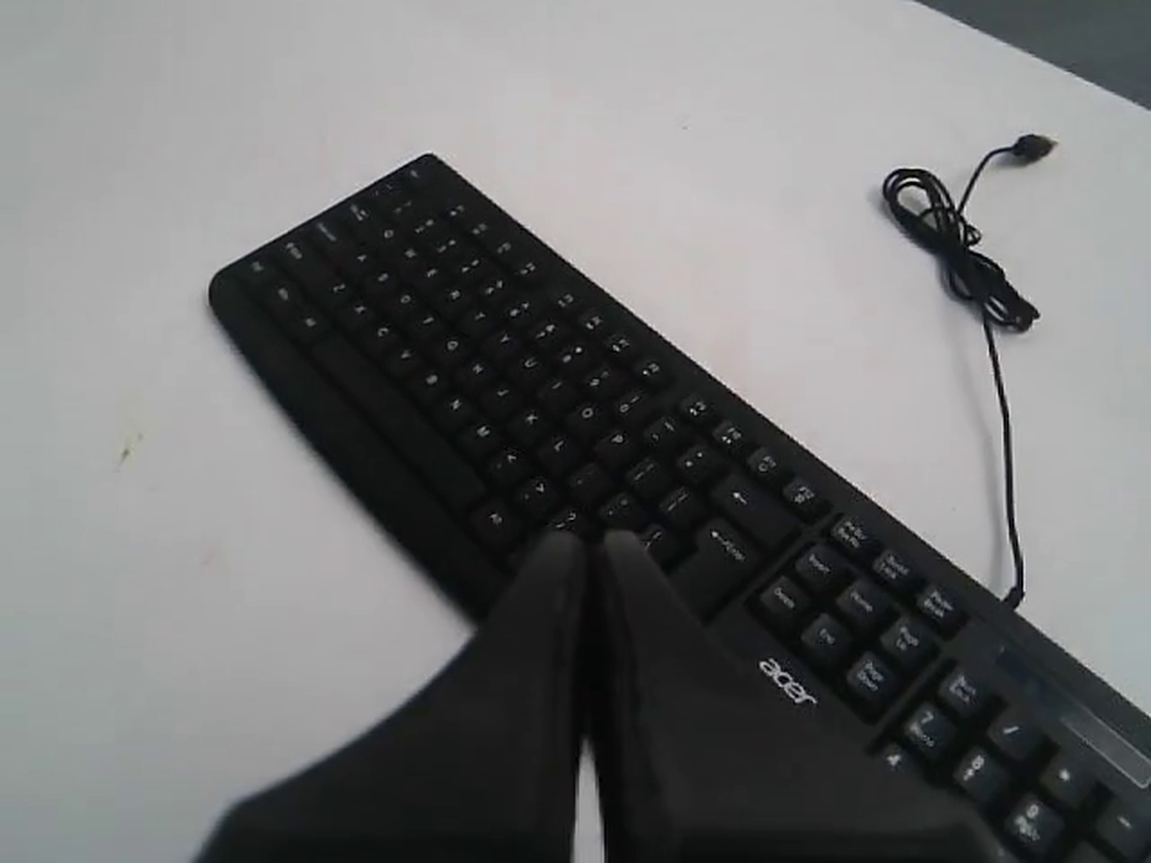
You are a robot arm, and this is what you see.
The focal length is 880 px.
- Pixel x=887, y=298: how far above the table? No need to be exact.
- Its height is 0 millimetres.
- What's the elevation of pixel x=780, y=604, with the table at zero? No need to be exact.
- It's 22 millimetres up.
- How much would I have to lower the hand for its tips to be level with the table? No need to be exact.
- The tips are 207 millimetres up.
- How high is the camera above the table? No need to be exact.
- The camera is at 323 millimetres.
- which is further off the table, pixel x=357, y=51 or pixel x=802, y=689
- It's pixel x=802, y=689.
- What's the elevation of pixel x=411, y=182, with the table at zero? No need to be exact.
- It's 21 millimetres up.
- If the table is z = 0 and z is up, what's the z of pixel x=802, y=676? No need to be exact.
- Its height is 20 millimetres.
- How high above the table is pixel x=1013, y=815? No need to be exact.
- Its height is 23 millimetres.
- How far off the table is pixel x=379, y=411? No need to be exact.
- It's 18 millimetres up.
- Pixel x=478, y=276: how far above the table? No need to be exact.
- Its height is 21 millimetres.
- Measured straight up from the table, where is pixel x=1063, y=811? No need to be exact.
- It's 23 millimetres up.
